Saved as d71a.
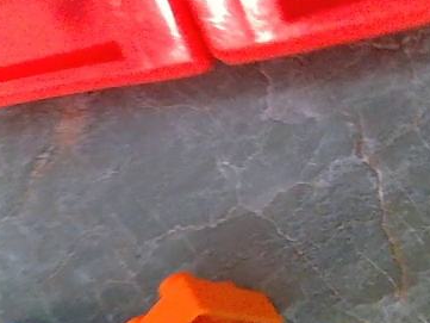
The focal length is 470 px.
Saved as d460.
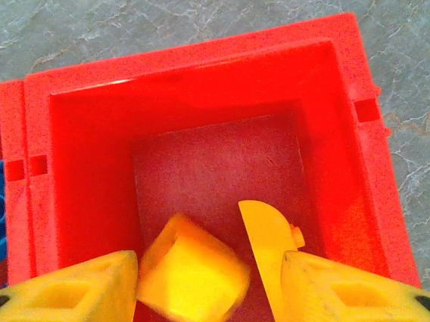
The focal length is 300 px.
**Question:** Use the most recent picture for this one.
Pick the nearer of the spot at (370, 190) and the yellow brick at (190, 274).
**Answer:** the spot at (370, 190)

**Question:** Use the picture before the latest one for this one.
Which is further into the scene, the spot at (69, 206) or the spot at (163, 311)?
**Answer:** the spot at (69, 206)

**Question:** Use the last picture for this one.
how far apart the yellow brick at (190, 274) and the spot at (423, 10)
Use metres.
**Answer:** 0.198 meters

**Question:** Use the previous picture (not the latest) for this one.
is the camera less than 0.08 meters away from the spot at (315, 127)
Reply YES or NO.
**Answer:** NO

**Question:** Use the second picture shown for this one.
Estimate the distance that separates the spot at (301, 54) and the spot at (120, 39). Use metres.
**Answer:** 0.134 meters

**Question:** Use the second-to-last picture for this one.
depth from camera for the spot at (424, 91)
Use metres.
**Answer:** 0.108 meters

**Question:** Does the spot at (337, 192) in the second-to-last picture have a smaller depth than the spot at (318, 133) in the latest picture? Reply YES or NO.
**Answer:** YES

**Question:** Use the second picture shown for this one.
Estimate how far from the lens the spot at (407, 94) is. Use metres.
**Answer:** 0.170 meters

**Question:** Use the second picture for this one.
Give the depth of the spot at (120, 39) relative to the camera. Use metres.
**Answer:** 0.191 meters

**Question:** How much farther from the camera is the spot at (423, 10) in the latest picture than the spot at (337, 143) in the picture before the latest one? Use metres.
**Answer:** 0.061 meters

